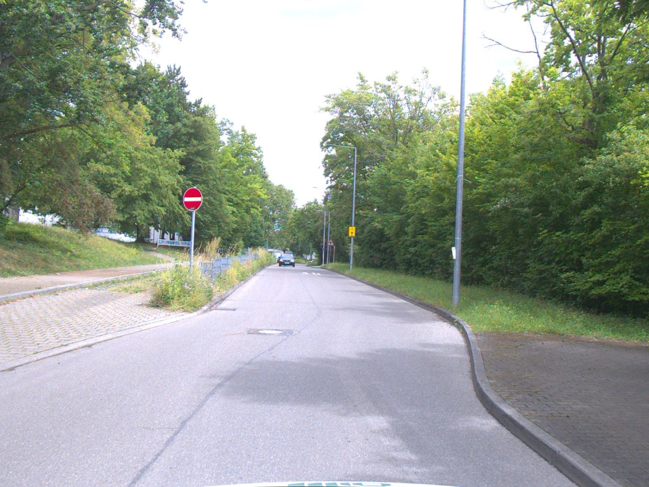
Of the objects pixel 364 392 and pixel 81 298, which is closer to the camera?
pixel 364 392

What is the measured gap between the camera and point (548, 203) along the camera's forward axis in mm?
16806

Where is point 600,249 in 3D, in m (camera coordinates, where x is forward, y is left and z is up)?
(14.16, -5.89, -0.12)

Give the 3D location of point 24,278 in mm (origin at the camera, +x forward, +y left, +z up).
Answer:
(19571, 9079, -1006)

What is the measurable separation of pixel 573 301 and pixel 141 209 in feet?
138

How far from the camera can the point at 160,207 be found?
199 ft

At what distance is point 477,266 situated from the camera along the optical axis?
74.6 feet

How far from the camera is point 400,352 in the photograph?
32.7ft

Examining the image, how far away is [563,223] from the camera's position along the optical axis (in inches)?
606

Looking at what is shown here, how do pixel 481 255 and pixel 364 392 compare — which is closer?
pixel 364 392

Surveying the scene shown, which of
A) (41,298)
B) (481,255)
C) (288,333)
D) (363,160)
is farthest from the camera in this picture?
(363,160)

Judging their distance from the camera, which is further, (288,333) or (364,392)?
(288,333)

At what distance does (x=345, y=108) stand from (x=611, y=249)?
34796 millimetres

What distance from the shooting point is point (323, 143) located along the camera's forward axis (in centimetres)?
5060

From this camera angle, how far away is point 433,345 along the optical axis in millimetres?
10726

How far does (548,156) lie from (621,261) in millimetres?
2805

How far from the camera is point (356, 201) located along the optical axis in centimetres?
5194

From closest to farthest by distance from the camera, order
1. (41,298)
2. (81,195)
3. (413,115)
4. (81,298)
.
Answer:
(41,298), (81,298), (81,195), (413,115)

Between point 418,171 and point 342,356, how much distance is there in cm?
2216

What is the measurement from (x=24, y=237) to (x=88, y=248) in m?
5.89

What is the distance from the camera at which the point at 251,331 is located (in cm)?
1178

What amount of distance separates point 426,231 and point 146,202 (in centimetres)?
2967

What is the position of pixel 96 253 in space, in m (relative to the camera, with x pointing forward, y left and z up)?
(33.93, 11.91, -0.49)
